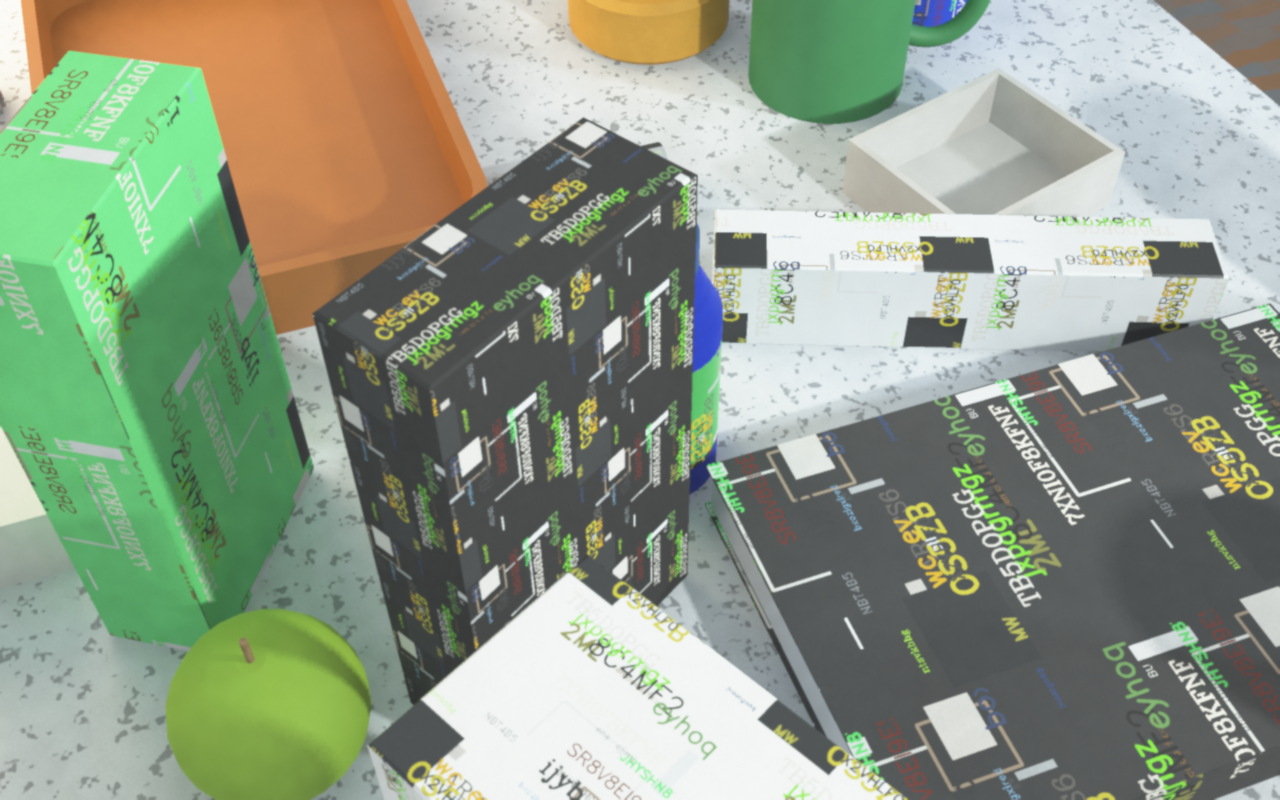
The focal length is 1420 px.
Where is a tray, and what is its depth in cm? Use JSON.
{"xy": [983, 157], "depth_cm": 66.2}
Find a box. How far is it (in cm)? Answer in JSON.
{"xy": [142, 348], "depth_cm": 40.1}
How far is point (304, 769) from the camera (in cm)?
42.0
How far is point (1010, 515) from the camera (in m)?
0.497
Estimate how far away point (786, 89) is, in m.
0.679
